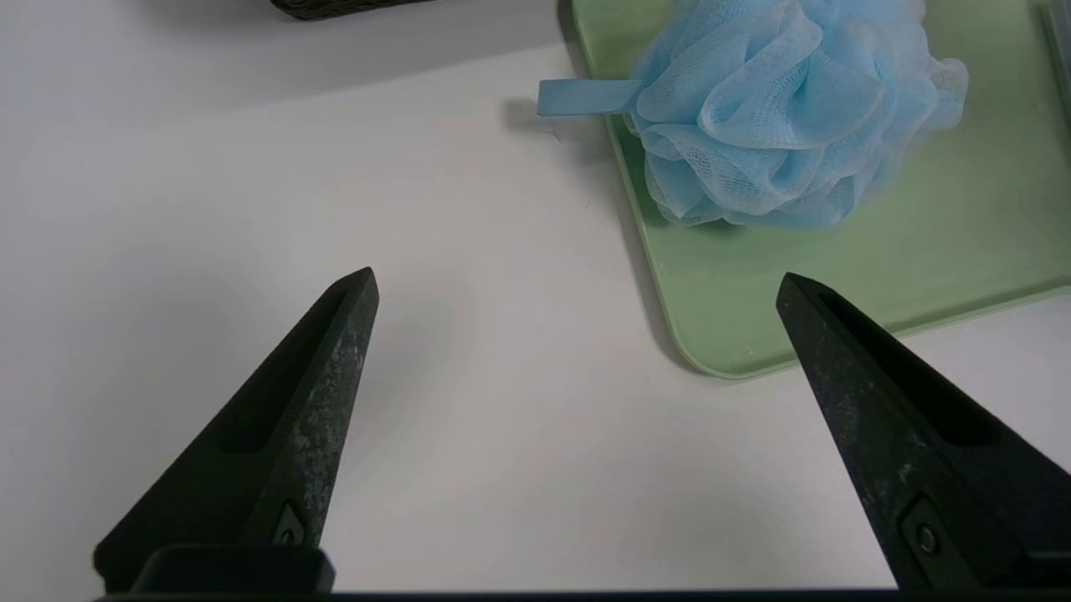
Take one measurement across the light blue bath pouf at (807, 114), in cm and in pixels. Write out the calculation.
Real span ≈ 19.8 cm
Edge pixels: (539, 114), (963, 114)
Span in the image = 963 - 539 = 424 px
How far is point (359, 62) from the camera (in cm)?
32.7
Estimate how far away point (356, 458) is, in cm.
28.2
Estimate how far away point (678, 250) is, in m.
0.31
